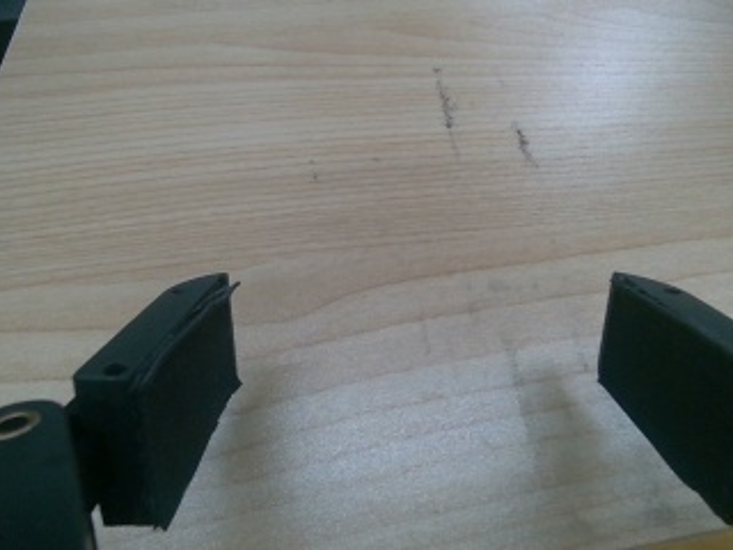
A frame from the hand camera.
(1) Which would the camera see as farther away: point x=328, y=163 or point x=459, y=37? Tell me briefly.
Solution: Measured from the camera, the farther of point x=328, y=163 and point x=459, y=37 is point x=459, y=37.
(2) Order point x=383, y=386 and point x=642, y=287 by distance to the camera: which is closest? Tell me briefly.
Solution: For point x=383, y=386 versus point x=642, y=287, closer to the camera is point x=642, y=287.
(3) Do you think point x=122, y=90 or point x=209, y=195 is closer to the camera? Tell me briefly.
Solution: Of point x=122, y=90 and point x=209, y=195, the one in front from the camera's view is point x=209, y=195.
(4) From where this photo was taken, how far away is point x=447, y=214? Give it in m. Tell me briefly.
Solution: In this image, the depth of point x=447, y=214 is roughly 0.137 m.
